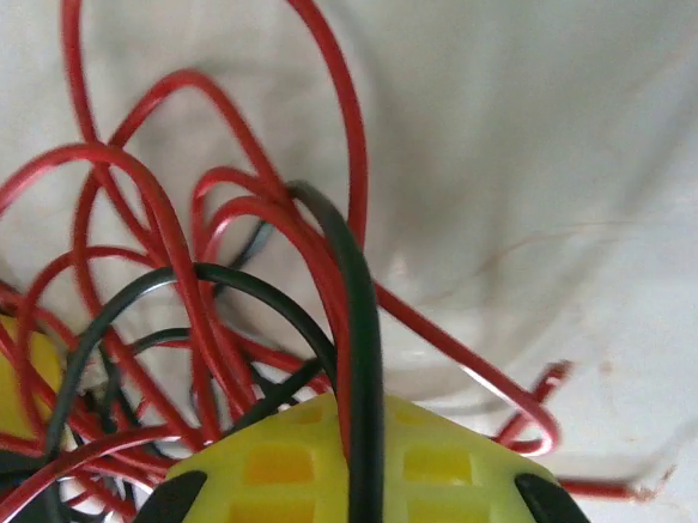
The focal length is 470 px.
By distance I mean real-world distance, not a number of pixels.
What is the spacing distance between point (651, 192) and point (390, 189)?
0.044m

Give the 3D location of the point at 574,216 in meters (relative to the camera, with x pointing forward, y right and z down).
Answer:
(0.081, 0.039, -0.008)

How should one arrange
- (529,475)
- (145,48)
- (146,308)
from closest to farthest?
(529,475) → (145,48) → (146,308)

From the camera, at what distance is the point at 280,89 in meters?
0.087

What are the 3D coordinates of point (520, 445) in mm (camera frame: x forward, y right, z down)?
(116, 42, 46)

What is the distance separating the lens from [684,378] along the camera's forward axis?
92mm

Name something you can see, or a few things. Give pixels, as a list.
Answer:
- black wire (360,324)

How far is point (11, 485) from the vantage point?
0.139 meters

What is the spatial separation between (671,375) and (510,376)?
0.031m

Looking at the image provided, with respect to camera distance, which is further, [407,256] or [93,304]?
[93,304]

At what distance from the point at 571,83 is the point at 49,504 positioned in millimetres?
179

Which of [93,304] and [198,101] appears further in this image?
[93,304]

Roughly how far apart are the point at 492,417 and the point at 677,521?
0.052m

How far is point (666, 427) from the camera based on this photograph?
101 mm

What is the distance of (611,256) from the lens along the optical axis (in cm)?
8.3

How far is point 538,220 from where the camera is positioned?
8.4 centimetres

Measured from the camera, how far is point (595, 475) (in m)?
0.117

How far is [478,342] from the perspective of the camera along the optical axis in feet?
0.347
